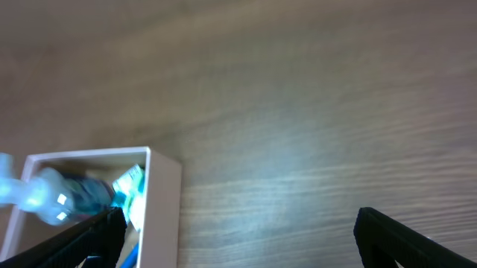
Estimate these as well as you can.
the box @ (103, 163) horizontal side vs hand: left
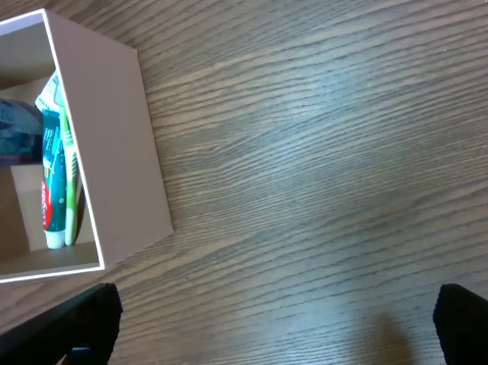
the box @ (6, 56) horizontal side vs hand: left
